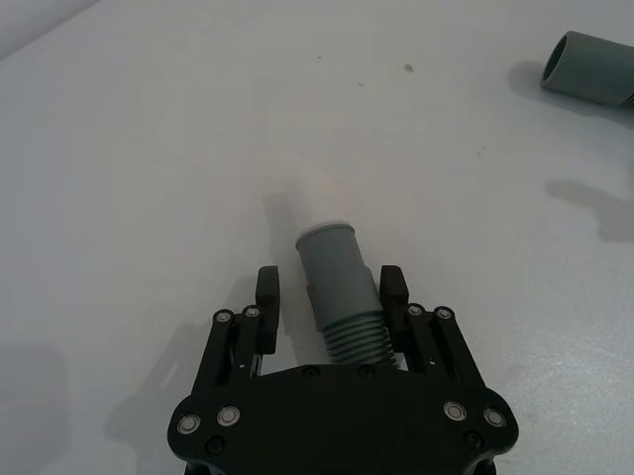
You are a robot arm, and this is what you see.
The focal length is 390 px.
**Question:** The point at [613, 365] to the point at [190, 347], how far (m)?
**Answer:** 0.169 m

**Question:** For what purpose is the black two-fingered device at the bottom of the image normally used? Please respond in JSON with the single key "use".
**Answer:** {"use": "gripping and holding objects"}

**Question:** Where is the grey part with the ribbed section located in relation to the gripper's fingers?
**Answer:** It is between the two fingers of the gripper.

**Question:** Depth to the smooth grey cuff at [330, 253], please. Report lengths in m.
**Answer:** 0.150 m

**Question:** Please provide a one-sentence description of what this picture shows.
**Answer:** A black two-fingered gripper is positioned around a grey cylindrical fitting with a ribbed section on a pale surface, while another grey tubular piece lies near the upper right edge.

